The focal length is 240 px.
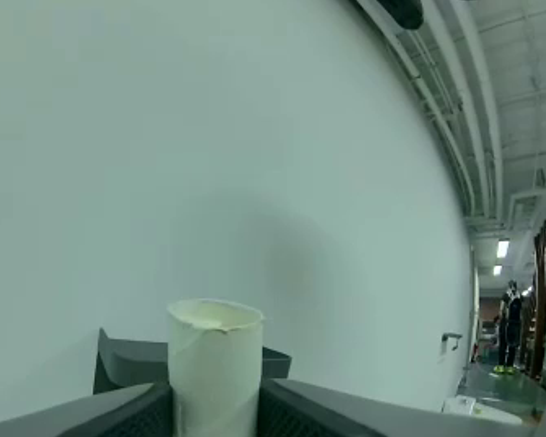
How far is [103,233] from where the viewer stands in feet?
0.633

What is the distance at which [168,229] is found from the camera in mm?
243

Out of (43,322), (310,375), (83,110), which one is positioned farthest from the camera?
(310,375)

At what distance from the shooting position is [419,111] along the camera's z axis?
1650 mm

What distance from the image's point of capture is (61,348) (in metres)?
0.141

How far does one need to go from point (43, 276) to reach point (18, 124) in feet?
0.486

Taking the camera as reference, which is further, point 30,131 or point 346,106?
point 346,106

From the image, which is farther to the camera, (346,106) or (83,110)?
(346,106)

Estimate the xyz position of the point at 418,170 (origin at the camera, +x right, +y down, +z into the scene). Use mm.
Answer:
(674, -236, 1137)

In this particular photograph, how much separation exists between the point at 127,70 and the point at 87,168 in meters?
0.137

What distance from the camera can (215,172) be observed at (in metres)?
0.303

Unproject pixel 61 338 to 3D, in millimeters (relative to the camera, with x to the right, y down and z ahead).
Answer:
(-179, 99, 143)

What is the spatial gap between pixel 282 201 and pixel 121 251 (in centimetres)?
24.6

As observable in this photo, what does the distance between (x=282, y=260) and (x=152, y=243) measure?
0.194 m

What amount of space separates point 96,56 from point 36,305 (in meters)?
0.278

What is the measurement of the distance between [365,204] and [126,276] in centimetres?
55.2

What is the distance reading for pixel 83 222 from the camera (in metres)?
0.182

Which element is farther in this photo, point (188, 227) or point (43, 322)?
point (188, 227)

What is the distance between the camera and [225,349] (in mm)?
72

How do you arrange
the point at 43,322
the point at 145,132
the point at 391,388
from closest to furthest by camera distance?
the point at 43,322
the point at 145,132
the point at 391,388

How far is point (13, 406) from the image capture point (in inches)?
3.66

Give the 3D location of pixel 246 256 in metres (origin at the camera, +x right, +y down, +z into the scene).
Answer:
(-0.032, 0.049, 0.313)

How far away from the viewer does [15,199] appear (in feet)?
0.463
